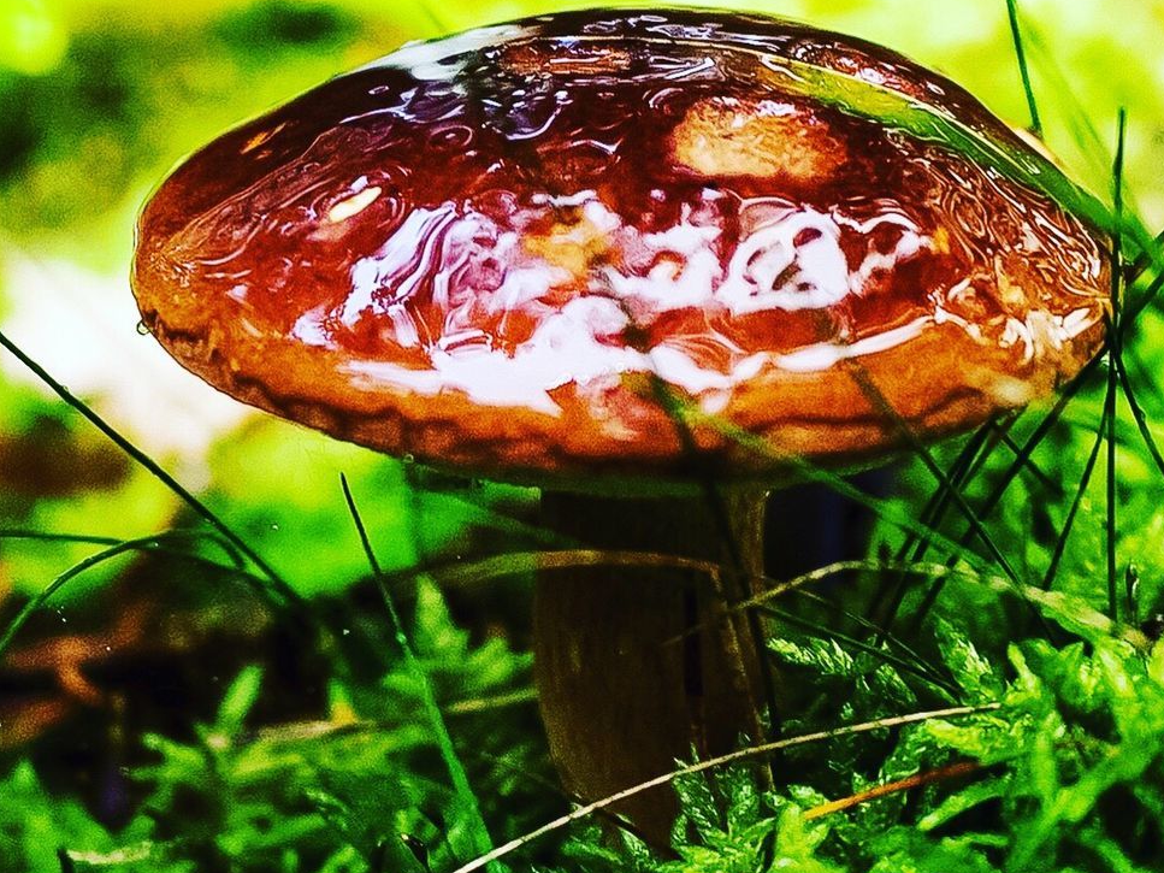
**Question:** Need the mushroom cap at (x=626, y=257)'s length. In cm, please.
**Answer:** 7.3

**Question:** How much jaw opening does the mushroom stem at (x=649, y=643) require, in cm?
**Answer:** 2.1

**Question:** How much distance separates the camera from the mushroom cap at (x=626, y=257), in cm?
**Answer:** 14.2

